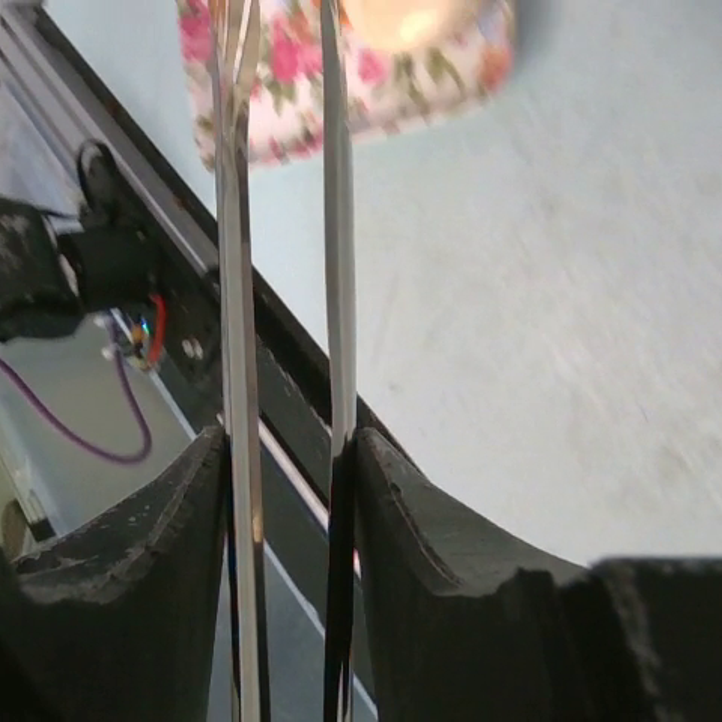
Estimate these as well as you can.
Robot, is the floral cloth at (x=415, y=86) under 0.1m from your finger tips?
(A) No
(B) Yes
Answer: (A)
